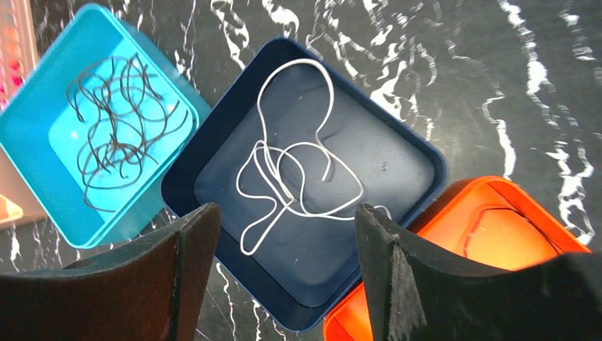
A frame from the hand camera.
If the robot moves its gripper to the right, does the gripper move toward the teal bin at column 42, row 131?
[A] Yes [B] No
B
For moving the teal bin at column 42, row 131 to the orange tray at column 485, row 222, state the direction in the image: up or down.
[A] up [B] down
B
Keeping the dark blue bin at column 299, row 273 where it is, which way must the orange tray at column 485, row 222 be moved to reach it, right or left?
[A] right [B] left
B
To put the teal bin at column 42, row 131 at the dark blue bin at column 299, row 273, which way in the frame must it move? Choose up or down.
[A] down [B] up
A
